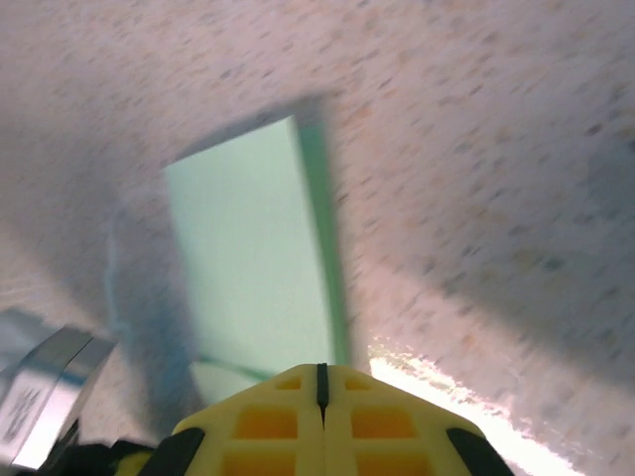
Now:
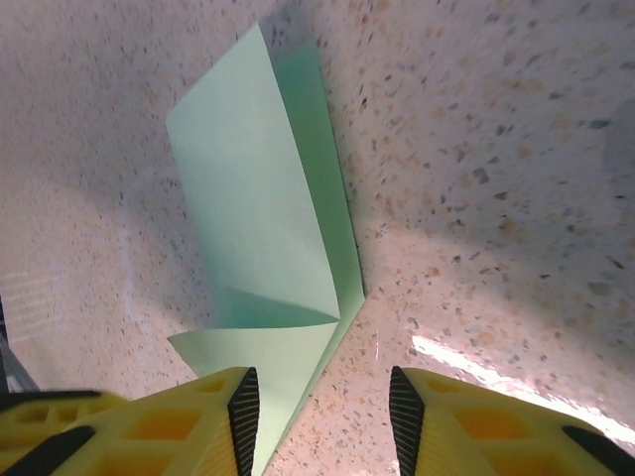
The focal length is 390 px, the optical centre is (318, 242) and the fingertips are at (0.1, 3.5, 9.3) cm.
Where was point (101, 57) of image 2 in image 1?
[94, 99]
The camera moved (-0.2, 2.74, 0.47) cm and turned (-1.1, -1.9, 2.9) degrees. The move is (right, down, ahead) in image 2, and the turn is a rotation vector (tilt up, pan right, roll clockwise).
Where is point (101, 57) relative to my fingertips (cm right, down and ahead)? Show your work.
In image 1: (94, 99)
Lens distortion: small
With the camera's turn undone = (94, 99) rotated by (1.1, 1.9, -2.9) degrees = (102, 104)
Shift in y = 104 − 57 = 47 px
Pixels from centre = 104 − 242 = -138 px
Depth = (focal length × move down − pixels from centre × move ahead) / shift = (390 × 2.74 − (-138) × 0.47) / 47 = (1068.6 − (-64.86)) / 47 = 1133.46 / 47 = 24.1 cm
Right of the camera ≈ -13.7 cm
Down from the camera ≈ -11.6 cm
From the fingertips = (right, down, depth) − fingertips = (-13.7, -11.6, 24.1) − (0.1, 3.5, 9.3) = (-13.8, -15.1, 14.8) cm
If I closed now, would that point be between the fingertips? no
